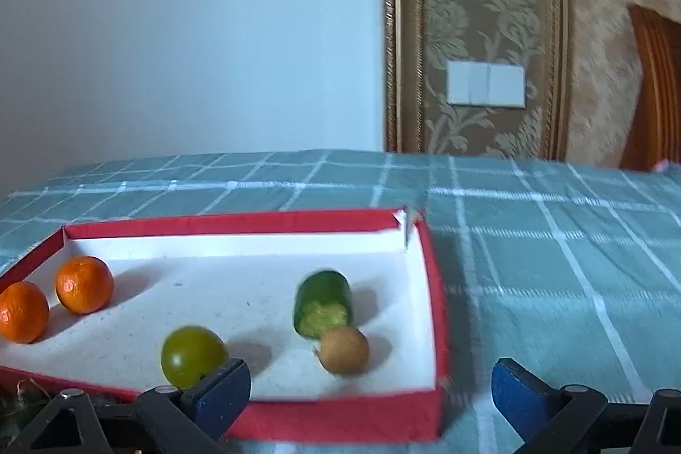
To tow the green tomato at pixel <193, 355> further from the centre of the photo, which side of it should the rope be tied to, left or right?
A) right B) left
B) left
Which side of the green tomato at pixel <193, 355> would I tap, left or right as seen in the image, to move it closer to the small brown fruit at pixel <343, 349>?
A) left B) right
A) left
